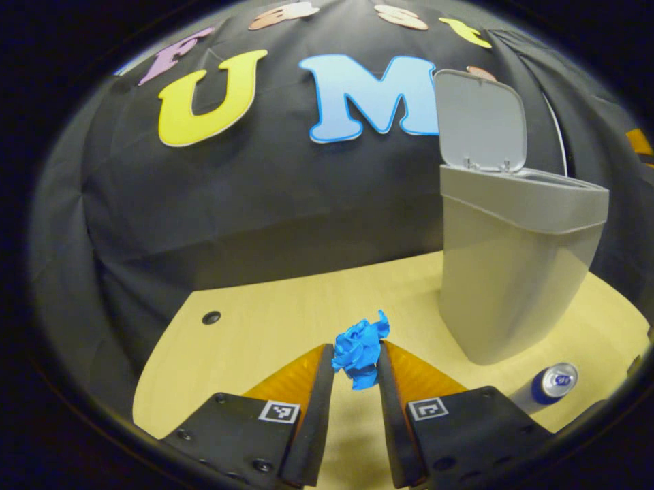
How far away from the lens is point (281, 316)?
0.444m

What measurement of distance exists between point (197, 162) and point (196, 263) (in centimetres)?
33.4

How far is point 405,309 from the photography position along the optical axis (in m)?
0.390

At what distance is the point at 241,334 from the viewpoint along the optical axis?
403mm

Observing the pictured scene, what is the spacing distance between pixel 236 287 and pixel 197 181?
0.357 m

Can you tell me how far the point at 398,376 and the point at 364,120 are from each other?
54.0cm

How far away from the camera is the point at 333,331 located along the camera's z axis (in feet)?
1.236

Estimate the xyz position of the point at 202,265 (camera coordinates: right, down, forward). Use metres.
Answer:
(-0.384, 0.067, 0.589)

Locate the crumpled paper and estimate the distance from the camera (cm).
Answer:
(360, 351), 11.7 cm

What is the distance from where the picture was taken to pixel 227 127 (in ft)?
1.400

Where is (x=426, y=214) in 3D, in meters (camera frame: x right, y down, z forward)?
(0.258, -0.095, 0.524)

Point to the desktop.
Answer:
(270, 333)

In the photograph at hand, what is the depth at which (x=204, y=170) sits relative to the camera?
0.471 metres

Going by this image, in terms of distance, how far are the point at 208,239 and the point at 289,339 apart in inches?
15.22

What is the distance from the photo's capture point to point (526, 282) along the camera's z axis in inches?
5.89

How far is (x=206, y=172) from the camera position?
0.474 m

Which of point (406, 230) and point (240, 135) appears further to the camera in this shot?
point (406, 230)

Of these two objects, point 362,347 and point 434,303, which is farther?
point 434,303

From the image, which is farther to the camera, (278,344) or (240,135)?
(240,135)
